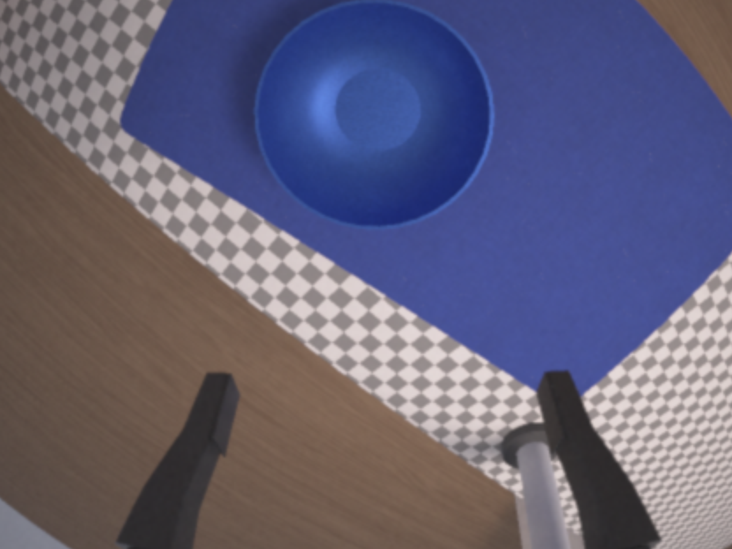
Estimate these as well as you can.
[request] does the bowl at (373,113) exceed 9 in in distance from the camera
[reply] Yes
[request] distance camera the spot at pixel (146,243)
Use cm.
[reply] Depth: 123.0 cm.
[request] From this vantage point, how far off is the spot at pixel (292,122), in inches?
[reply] The depth is 15.0 in.
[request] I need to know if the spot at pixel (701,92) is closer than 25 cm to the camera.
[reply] No
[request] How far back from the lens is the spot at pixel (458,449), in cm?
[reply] The depth is 59.4 cm.
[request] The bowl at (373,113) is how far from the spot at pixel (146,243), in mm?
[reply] About 1082 mm.
